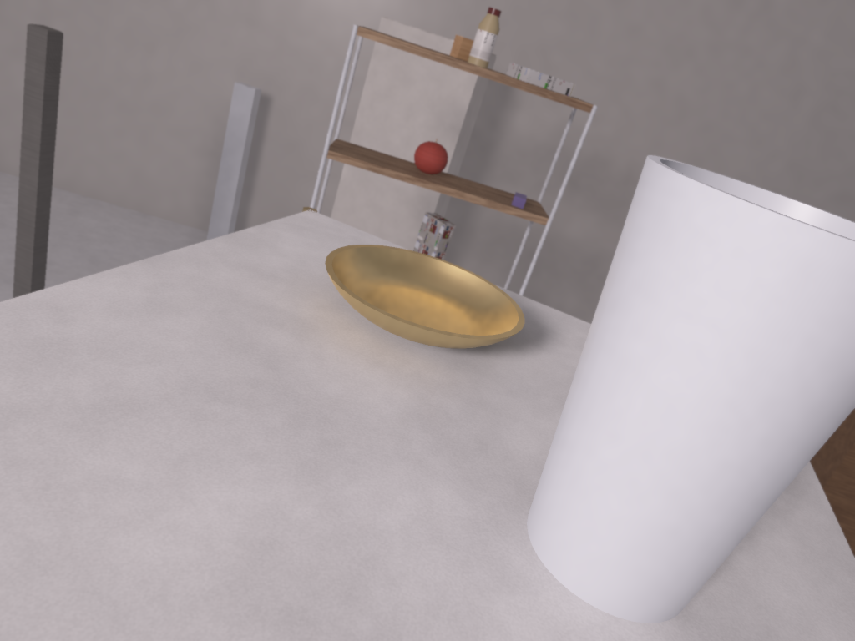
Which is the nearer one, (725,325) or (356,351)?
(725,325)

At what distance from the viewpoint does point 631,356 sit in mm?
143

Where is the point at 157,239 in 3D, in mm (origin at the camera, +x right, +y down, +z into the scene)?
(-1464, -437, 3494)

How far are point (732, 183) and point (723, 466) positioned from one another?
0.08 metres

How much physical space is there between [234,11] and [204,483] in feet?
12.16

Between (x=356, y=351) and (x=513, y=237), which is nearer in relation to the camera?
(x=356, y=351)

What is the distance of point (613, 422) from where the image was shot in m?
0.15

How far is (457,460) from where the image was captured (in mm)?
204

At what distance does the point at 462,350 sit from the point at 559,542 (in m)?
0.12

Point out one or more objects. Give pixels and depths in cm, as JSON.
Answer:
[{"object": "cup", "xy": [695, 388], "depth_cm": 13.4}]

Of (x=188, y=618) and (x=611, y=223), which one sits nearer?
(x=188, y=618)

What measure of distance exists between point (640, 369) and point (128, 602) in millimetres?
116

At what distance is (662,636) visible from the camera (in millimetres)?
162

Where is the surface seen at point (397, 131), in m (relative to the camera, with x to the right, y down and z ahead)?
(-0.123, -0.786, 2.679)

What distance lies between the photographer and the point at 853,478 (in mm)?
2165

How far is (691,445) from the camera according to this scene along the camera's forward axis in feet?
0.45

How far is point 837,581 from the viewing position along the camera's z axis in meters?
0.21

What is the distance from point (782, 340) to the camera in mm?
124
